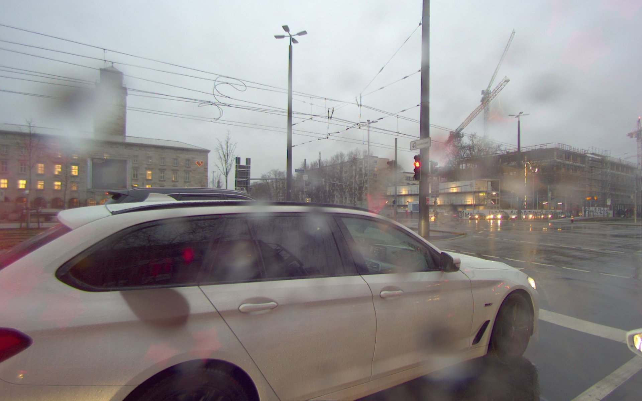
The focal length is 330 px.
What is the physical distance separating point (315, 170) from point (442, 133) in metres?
10.9

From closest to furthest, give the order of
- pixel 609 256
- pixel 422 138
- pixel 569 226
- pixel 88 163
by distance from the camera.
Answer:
pixel 609 256
pixel 422 138
pixel 569 226
pixel 88 163

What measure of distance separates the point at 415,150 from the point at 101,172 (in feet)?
155

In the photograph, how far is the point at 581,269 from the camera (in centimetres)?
739

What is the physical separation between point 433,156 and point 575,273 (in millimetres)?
8152

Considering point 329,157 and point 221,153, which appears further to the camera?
point 329,157

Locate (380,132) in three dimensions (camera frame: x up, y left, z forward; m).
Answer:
(3.12, -2.61, 15.12)

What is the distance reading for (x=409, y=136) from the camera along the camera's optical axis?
49.5 ft

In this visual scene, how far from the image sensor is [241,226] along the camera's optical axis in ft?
7.04

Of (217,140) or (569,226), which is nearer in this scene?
(217,140)

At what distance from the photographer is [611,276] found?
687 centimetres

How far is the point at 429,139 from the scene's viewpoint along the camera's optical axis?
14.2m

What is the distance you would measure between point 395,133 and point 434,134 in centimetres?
169

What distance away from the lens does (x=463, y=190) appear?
7636cm

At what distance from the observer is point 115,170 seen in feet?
154

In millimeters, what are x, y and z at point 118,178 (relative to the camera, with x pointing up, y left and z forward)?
(3400, 29438, 47239)

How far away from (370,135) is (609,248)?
9671mm

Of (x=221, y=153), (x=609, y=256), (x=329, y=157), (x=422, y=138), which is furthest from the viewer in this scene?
(x=329, y=157)

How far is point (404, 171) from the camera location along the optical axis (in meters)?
15.2

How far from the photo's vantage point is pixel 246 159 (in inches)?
1677

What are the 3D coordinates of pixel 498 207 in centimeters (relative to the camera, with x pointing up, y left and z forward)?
(-91, -3860, 7263)

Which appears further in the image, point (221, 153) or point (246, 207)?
point (221, 153)

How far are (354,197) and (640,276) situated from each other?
4845 centimetres
